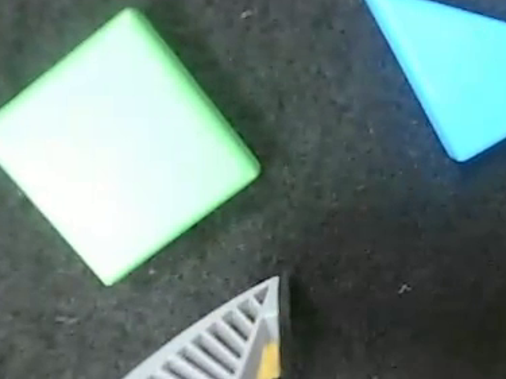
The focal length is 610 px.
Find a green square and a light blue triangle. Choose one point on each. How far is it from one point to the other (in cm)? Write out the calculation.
Green square: at (118, 144), depth ≈ 10.6 cm
Light blue triangle: at (487, 77), depth ≈ 10.5 cm
Gap in the image plane ≈ 6.5 cm
Depth gap = 10.6 - 10.5 = 0.1 cm
Straight-line distance = √(gap in the image plane² + depth gap²) = √(6.5² + 0.1²) = 6.5 cm
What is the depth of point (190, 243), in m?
0.120
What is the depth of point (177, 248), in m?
0.120
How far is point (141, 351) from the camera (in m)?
0.125
